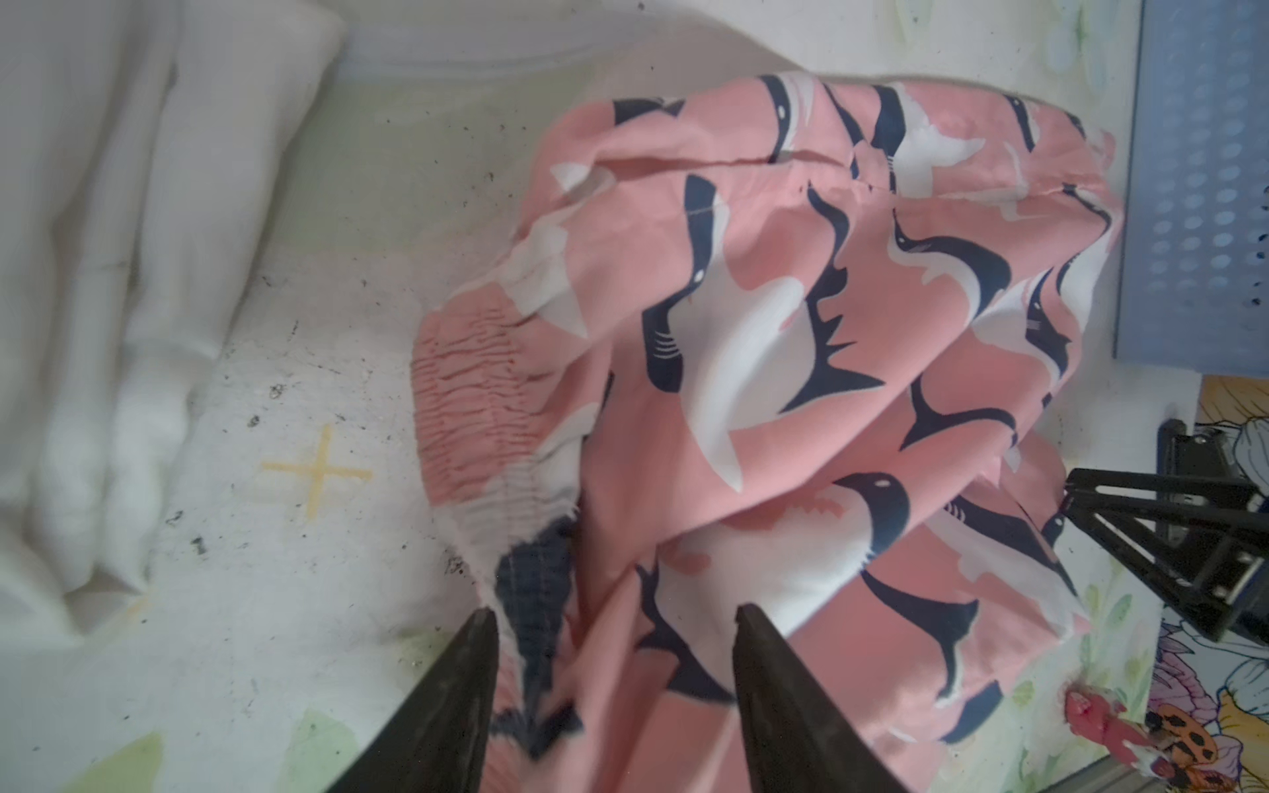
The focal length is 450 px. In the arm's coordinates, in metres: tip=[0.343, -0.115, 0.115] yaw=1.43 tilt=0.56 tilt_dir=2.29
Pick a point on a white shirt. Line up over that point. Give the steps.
White shirt: pixel (103, 275)
Going straight down, the gripper lands at: (522, 499)
Gap right in the image ~ -0.114 m
Gap up in the image ~ 0.076 m
Image right, in the arm's axes = (cos(yaw), sin(yaw)) = (cos(1.43), sin(1.43)) = (0.140, 0.990)
Image up, in the arm's axes = (-sin(yaw), cos(yaw)) = (-0.990, 0.140)
Move = gap right * image right + gap up * image up = -0.114 * (0.140, 0.990) + 0.076 * (-0.990, 0.140) = (-0.091, -0.102) m
Goal = tip + move = (0.343, -0.115) + (-0.091, -0.102) = (0.252, -0.217) m
Distance to move = sqrt((-0.091)**2 + (-0.102)**2) = 0.137 m
Lined up to begin with (within 0.02 m)? 0.137 >= 0.02, so no
